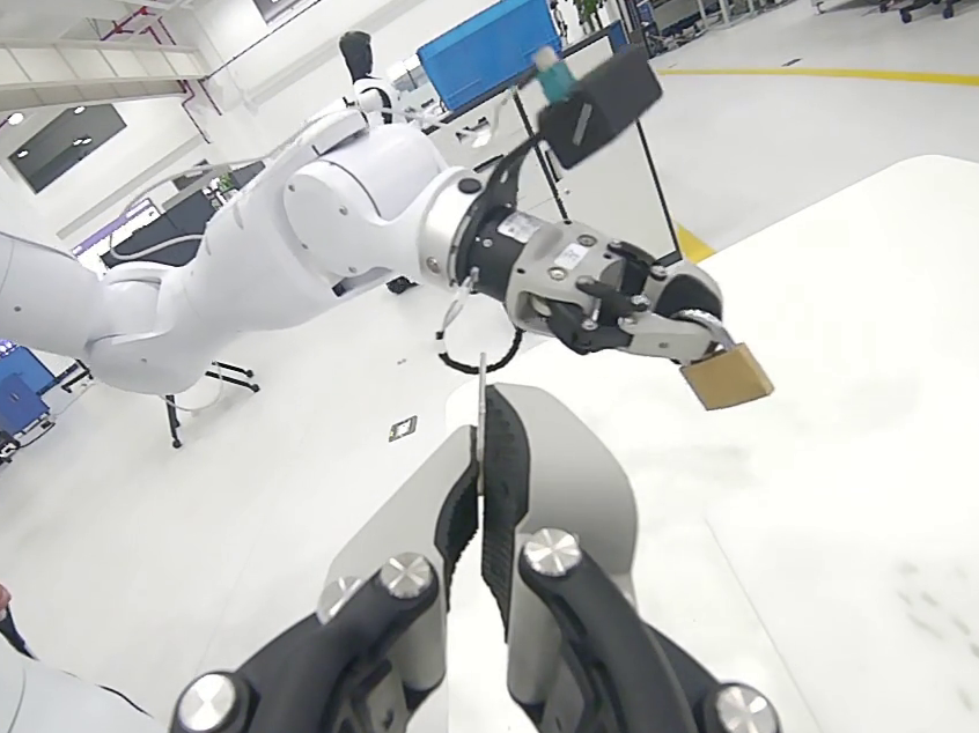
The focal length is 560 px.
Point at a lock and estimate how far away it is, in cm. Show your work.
Position in the image: (727, 376)
Opposite edges: (687, 379), (740, 343)
Apparent size = √((740 − 687)² + (379 − 343)²) = 64 px
Physical size ≈ 3.5 cm
Depth = focal length × physical size / apparent size = 560 × 3.5 / 64 = 30.6 cm
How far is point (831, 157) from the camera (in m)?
2.104
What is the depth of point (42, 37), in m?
5.175
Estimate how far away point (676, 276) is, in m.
0.326
